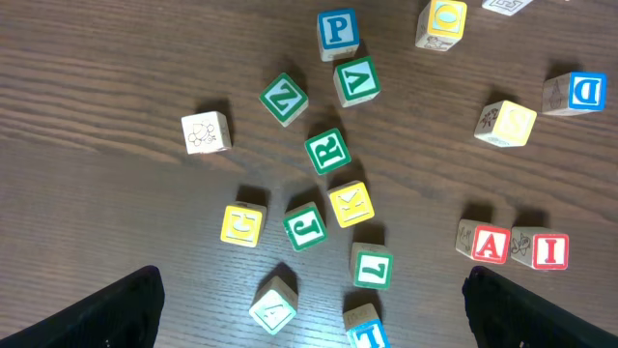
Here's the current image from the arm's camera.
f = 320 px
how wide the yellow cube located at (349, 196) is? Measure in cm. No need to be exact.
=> It measures about 3 cm.
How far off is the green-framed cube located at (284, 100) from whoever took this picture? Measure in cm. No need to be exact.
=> Estimated at 25 cm.
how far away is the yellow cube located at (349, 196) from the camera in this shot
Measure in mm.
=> Its depth is about 256 mm.
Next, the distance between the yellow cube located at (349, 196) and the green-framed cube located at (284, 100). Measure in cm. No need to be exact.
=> roughly 9 cm
